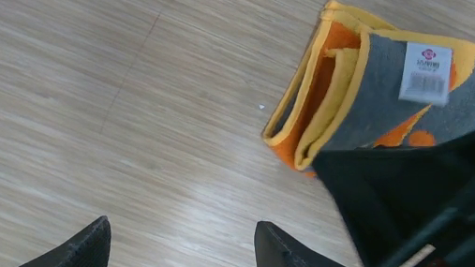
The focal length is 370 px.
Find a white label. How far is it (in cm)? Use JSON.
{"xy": [427, 67], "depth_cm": 25.8}
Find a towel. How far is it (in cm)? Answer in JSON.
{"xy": [341, 104], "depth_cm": 25.7}
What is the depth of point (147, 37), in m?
0.282
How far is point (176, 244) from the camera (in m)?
0.315
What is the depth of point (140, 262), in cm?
31.8
